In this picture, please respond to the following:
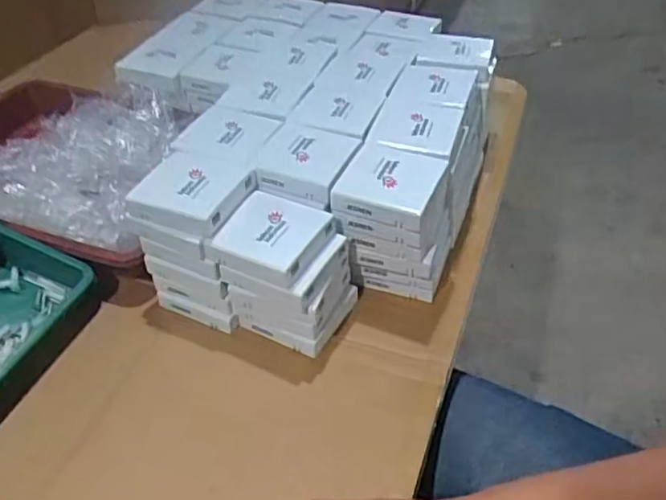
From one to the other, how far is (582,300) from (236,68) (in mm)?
1222

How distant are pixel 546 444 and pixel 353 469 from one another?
0.156 metres

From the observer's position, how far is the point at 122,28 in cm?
109.5

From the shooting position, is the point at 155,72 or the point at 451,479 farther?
the point at 155,72

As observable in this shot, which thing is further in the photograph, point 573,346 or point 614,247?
point 614,247

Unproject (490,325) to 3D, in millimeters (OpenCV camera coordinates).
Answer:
(385, 186, 1530)

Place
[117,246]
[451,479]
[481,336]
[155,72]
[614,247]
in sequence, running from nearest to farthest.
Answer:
[451,479] < [117,246] < [155,72] < [481,336] < [614,247]

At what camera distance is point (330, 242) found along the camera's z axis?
555 mm

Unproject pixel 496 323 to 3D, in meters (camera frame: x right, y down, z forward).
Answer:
(0.400, 0.180, 1.535)

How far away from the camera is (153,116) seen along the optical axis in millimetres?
746

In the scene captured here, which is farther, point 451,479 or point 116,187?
point 116,187

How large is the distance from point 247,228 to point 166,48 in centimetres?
37.0

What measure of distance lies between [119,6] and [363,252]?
2.425 ft

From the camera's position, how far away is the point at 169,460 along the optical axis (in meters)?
0.544

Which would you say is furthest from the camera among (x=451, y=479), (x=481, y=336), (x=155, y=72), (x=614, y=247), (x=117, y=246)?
(x=614, y=247)

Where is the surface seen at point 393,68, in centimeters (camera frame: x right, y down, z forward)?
(7.0, -21.0, 72.6)

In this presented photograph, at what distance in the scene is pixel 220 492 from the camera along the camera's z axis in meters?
0.528

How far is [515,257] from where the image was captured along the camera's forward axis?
1.611m

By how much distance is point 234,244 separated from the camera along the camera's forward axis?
528 mm

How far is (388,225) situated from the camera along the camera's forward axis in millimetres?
556

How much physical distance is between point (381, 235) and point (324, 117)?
15.0 cm

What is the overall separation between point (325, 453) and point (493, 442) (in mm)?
138

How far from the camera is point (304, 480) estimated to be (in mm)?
517
